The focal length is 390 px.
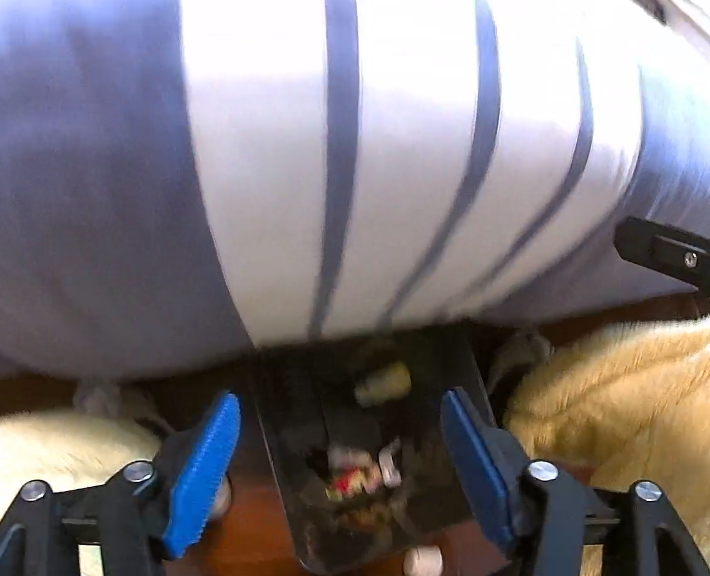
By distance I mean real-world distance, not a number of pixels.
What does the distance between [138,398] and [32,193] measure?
37.8 centimetres

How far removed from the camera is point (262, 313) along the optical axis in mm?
212

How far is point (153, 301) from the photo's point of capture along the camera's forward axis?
0.169 metres

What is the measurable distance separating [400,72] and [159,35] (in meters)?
0.075

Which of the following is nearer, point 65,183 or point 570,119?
point 65,183

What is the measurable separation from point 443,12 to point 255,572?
0.553 meters

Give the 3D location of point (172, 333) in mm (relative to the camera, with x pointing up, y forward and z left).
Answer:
(-27, 210, 108)

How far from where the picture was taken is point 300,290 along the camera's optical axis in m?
0.195

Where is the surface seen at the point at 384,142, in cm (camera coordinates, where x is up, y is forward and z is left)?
(4.9, 12.3, -1.0)

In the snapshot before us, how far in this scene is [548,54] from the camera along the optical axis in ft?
0.385

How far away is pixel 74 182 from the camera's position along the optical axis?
99mm

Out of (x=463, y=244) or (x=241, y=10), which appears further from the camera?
(x=463, y=244)

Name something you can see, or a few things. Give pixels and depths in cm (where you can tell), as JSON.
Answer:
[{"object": "wooden floor", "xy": [249, 527], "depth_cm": 40.6}, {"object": "dark trash bin", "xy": [293, 414]}]

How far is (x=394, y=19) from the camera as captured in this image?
0.100 metres

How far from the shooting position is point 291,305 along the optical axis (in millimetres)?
210

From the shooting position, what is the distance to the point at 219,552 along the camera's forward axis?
0.384 meters

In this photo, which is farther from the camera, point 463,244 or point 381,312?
point 381,312

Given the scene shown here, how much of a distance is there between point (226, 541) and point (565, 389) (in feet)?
1.451
